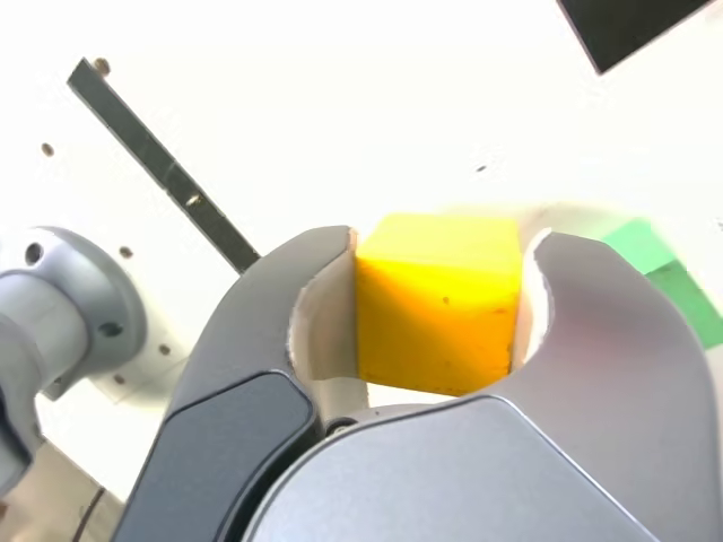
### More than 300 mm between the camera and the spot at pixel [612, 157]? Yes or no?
no

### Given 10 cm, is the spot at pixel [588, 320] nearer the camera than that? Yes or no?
yes

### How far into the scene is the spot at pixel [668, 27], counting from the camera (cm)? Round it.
15 cm or so.

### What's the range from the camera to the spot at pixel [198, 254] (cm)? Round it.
About 25 cm.

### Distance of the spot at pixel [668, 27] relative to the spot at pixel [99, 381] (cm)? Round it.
It comes to 38 cm.

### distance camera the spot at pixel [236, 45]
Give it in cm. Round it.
Depth: 19 cm.

